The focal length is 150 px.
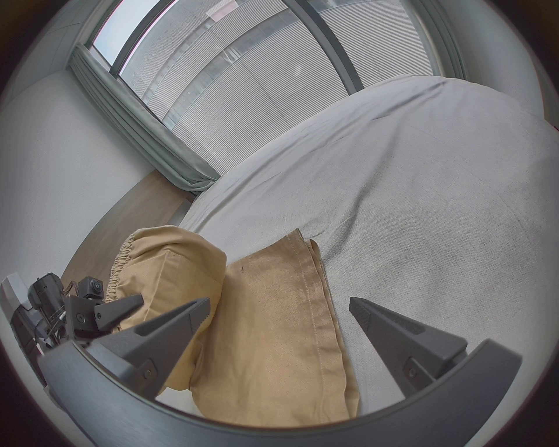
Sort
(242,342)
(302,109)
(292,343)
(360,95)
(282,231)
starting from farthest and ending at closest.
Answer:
(302,109), (360,95), (282,231), (242,342), (292,343)

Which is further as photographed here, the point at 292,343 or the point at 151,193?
the point at 151,193

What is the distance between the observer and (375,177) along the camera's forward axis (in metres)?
0.218

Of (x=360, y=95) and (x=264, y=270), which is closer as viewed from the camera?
(x=264, y=270)

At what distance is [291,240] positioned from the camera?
0.216m

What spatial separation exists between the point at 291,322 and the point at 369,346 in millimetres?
92

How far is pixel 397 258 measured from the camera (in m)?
0.132

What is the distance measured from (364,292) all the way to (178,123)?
1586mm

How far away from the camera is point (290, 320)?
6.51 inches

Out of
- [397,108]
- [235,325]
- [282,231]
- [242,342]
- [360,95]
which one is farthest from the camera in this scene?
[360,95]

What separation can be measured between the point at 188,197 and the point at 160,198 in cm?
28.0

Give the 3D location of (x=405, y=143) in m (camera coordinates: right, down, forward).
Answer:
(0.247, -0.156, 0.218)

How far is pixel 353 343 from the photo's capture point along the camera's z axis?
11.1 cm

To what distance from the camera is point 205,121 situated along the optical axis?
101.1cm

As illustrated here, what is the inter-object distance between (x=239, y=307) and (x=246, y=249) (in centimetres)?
12.3

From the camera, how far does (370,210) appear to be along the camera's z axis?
0.617 ft

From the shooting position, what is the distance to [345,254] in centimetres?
17.6

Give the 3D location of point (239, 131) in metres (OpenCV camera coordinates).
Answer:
(-0.313, -0.739, 1.071)

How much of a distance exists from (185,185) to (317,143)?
117.8cm

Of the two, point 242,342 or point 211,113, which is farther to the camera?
point 211,113

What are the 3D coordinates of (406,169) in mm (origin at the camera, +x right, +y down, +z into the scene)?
(202, -87, 187)

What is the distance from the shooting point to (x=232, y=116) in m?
0.994

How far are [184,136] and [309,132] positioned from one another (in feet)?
3.731
